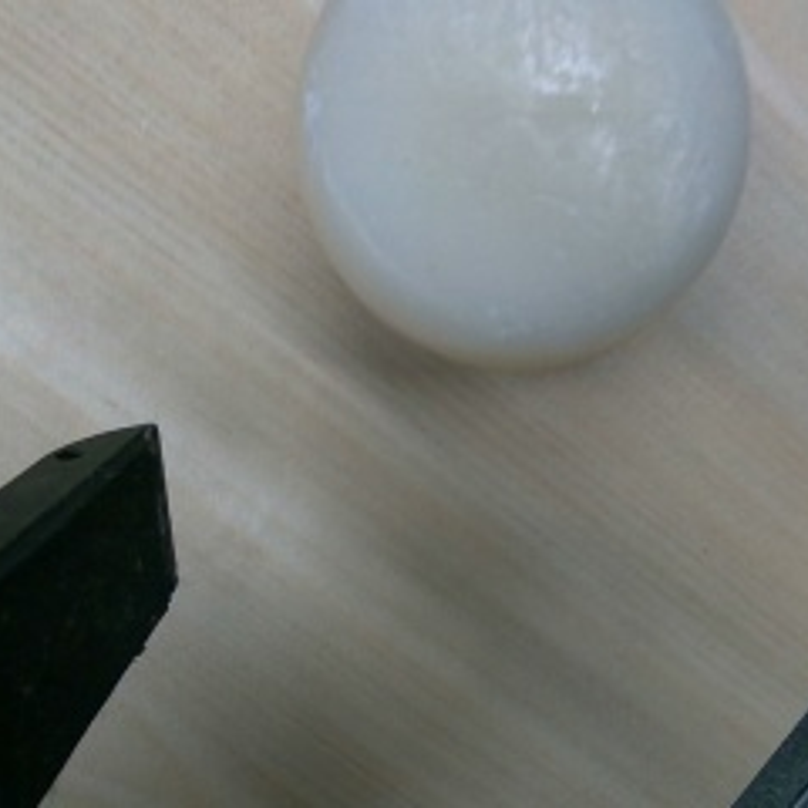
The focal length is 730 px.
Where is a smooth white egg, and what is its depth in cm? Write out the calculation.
Pixel: (526, 126)
Opposite edges: (304, 183), (742, 183)
Apparent size = 742 − 304 = 438 px
Physical size ≈ 6.0 cm
Depth = focal length × physical size ÷ apparent size = 730 × 6.0 ÷ 438 = 10.0 cm
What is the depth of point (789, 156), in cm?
13.7
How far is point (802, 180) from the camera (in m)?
0.138
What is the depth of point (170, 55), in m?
0.126
